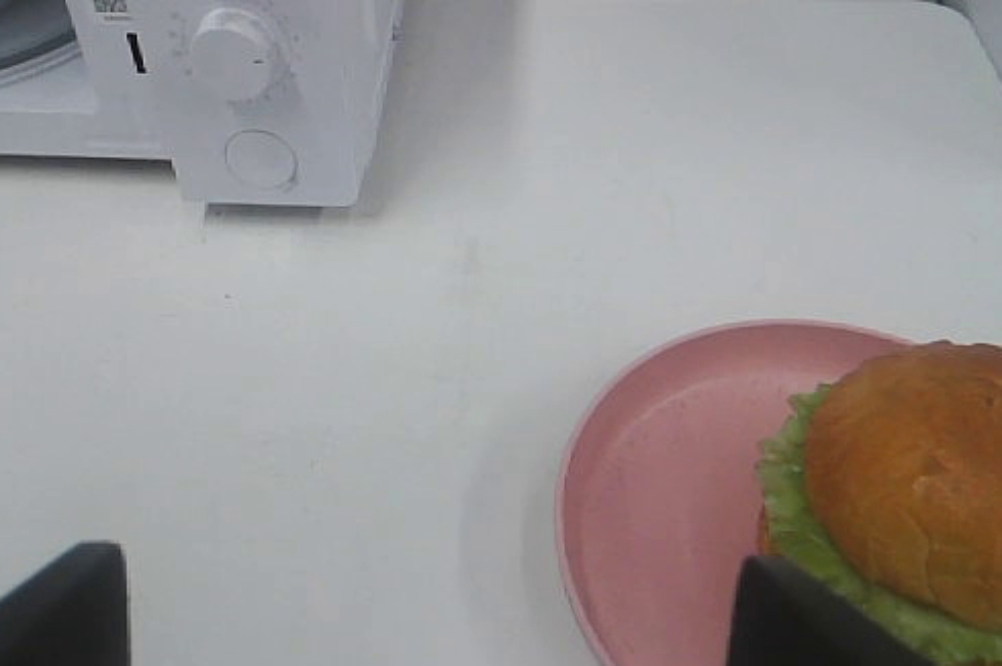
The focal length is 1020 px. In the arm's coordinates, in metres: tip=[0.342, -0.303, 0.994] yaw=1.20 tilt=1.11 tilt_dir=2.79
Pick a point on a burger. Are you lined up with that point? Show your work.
Burger: at (947, 495)
Spot straight below the gripper: below the image
Offset right in the image ≈ 0.130 m
Offset up in the image ≈ 0.093 m
Image right, in the arm's axes = (cos(yaw), sin(yaw)) = (cos(1.20), sin(1.20)) = (0.362, 0.932)
Image up, in the arm's axes = (-sin(yaw), cos(yaw)) = (-0.932, 0.362)
Move = offset right × image right + offset up × image up = 0.130 × (0.362, 0.932) + 0.093 × (-0.932, 0.362) = (-0.040, 0.155) m
New position = tip + move = (0.342, -0.303) + (-0.040, 0.155) = (0.302, -0.148) m
Distance to move = √((-0.040)² + 0.155²) = 0.160 m
Lined up (within 0.02 m)? 0.160 ≥ 0.02, so no
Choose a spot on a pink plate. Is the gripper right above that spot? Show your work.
Pink plate: at (663, 495)
Spot straight below the gripper: below the image
Offset right in the image ≈ 0.087 m
Offset up in the image ≈ 0.170 m
Image right, in the arm's axes = (cos(yaw), sin(yaw)) = (cos(1.20), sin(1.20)) = (0.362, 0.932)
Image up, in the arm's axes = (-sin(yaw), cos(yaw)) = (-0.932, 0.362)
Move = offset right × image right + offset up × image up = 0.087 × (0.362, 0.932) + 0.170 × (-0.932, 0.362) = (-0.127, 0.143) m
New position = tip + move = (0.342, -0.303) + (-0.127, 0.143) = (0.215, -0.160) m
Distance to move = √((-0.127)² + 0.143²) = 0.191 m
Lined up (within 0.02 m)? 0.191 ≥ 0.02, so no
